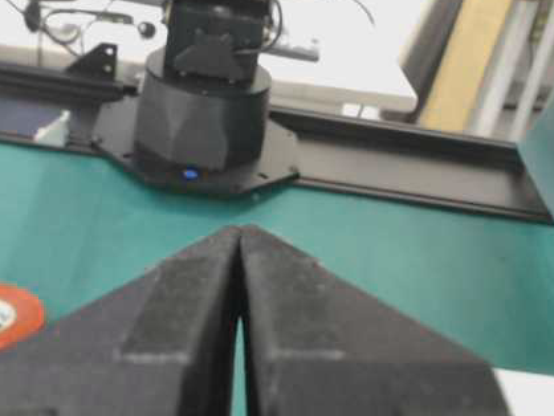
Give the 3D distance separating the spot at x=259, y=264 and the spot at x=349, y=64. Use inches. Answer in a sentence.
They're about 49.8 inches apart.

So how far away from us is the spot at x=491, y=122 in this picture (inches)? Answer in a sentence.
The depth is 114.1 inches.

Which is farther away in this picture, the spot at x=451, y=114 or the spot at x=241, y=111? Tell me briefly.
The spot at x=451, y=114, I'd say.

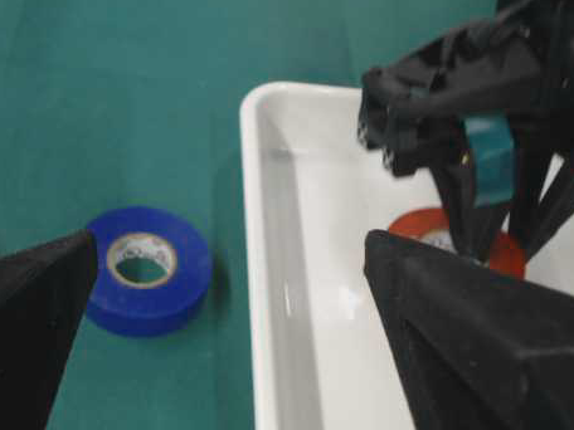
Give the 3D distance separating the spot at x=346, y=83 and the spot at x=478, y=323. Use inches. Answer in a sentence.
They're about 19.5 inches apart.

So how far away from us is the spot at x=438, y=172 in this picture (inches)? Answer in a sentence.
The depth is 14.9 inches.

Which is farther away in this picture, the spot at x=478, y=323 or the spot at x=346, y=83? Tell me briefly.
The spot at x=346, y=83, I'd say.

